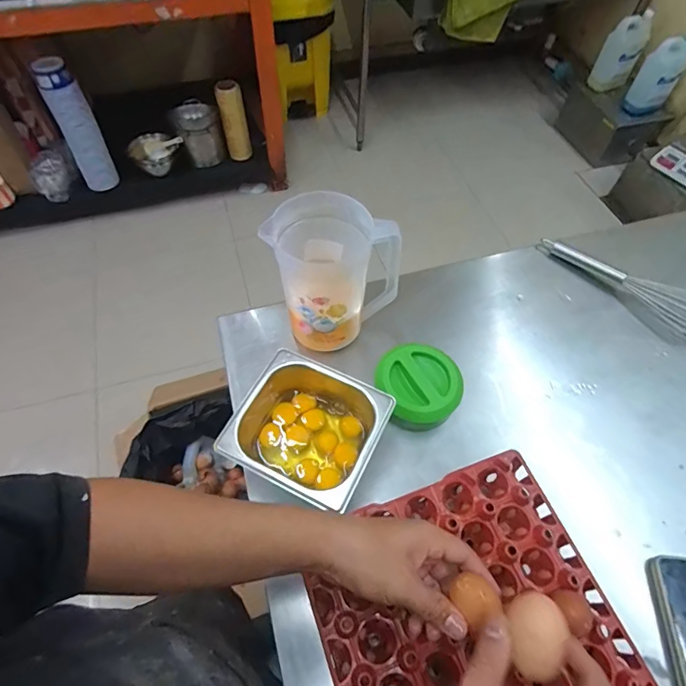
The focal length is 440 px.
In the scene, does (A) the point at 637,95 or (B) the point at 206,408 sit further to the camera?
(A) the point at 637,95

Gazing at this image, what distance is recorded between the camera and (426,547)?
1.235ft

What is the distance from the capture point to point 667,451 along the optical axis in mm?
634

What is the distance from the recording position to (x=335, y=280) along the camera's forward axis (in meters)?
0.56

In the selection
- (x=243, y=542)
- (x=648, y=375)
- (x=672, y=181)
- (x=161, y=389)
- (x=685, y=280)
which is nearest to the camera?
(x=243, y=542)

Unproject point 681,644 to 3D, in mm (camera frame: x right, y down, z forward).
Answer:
(390, 347, 509)

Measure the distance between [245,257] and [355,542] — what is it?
1.97m

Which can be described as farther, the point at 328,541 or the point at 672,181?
the point at 672,181

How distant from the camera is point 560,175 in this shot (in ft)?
7.48

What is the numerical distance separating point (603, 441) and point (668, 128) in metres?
2.19

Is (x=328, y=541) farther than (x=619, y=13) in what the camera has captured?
No

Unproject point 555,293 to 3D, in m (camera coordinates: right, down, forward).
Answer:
(0.378, -0.089, 0.784)

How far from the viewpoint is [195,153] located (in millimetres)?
1930

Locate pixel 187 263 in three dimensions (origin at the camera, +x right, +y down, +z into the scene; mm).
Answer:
(-769, -393, 2195)

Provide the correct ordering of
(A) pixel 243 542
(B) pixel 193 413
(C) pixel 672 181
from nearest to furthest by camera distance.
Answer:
1. (A) pixel 243 542
2. (B) pixel 193 413
3. (C) pixel 672 181

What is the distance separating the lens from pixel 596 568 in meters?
0.56

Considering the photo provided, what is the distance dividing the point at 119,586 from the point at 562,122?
2.64 m

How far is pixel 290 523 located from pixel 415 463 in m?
0.30

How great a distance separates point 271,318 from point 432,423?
1.060 feet

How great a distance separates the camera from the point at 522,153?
2311mm

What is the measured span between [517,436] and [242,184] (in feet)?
6.08

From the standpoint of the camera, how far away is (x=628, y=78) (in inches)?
80.36

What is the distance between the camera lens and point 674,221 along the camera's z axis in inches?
33.97
